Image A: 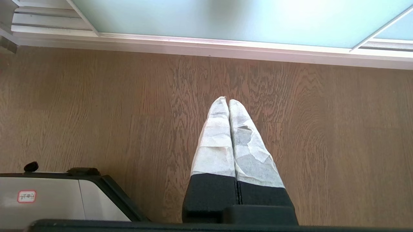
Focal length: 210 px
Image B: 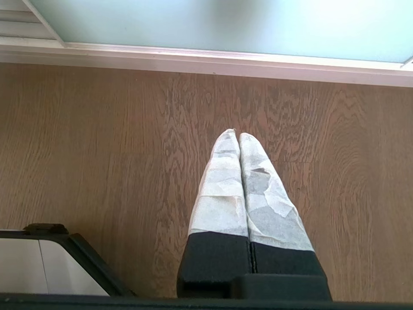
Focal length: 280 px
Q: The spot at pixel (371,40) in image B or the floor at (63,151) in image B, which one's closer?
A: Looks like the spot at pixel (371,40) in image B.
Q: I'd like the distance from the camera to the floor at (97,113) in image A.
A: Close to 71.0cm.
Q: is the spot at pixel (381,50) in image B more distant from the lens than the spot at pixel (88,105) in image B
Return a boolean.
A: false
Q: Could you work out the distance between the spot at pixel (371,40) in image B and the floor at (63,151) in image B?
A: Just about 78.3cm.
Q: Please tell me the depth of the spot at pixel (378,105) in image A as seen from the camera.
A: The depth is 75.6cm.
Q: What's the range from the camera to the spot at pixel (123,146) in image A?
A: Estimated at 69.3cm.
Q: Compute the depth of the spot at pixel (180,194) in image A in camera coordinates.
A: Looks like 67.0cm.
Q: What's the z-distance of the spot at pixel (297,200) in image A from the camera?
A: 68.0cm, roughly.
